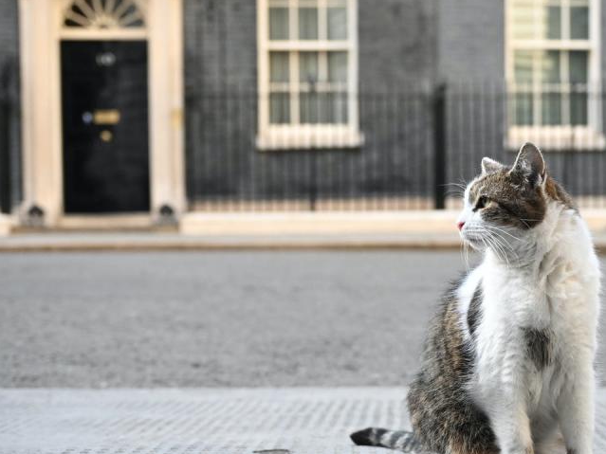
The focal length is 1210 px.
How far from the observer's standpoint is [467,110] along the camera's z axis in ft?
58.0

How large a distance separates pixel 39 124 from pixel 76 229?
1570 millimetres

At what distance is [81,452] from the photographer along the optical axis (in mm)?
4293

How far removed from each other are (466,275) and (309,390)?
2650mm

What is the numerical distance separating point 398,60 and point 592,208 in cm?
354

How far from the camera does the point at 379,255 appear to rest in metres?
13.3

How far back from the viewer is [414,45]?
17801 millimetres

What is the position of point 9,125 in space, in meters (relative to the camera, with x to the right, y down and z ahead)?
(-4.14, -1.43, 17.11)

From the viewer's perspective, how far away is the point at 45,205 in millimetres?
16957

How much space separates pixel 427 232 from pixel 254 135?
321 cm

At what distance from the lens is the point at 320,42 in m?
17.7

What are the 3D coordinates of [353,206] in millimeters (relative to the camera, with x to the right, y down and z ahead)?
(718, -298, 17258)

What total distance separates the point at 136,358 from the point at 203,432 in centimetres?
271

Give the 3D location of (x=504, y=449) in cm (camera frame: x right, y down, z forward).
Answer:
(57, 63, 342)

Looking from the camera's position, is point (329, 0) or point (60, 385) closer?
point (60, 385)

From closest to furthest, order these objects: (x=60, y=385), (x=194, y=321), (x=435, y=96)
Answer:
(x=60, y=385)
(x=194, y=321)
(x=435, y=96)

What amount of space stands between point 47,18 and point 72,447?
1343 cm

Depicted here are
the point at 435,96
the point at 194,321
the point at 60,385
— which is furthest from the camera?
the point at 435,96

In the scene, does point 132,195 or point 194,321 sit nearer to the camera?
point 194,321

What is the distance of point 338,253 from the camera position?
13.6 m

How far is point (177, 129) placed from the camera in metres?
17.1

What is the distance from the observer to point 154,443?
455 centimetres
